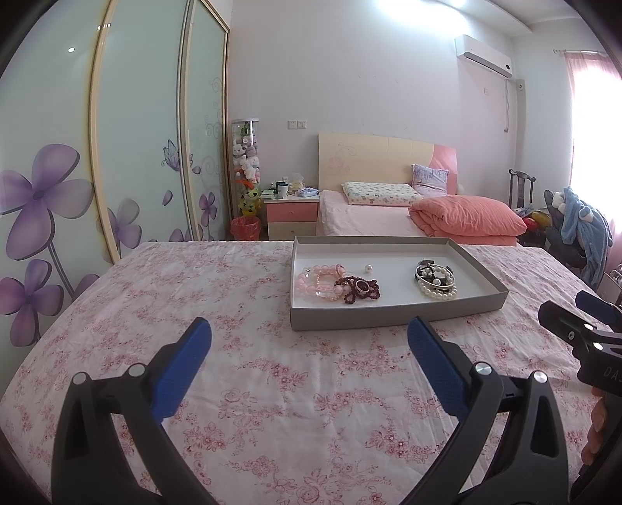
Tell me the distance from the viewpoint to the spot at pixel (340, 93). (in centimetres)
185.7 centimetres.

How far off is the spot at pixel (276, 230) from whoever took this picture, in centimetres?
206.4 centimetres.

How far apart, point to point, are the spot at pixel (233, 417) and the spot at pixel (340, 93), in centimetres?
238.1 centimetres.

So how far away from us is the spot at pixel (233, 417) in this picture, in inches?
6.4 inches.

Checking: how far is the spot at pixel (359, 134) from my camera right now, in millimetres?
1992 millimetres.

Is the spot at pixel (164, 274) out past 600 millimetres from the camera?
No.

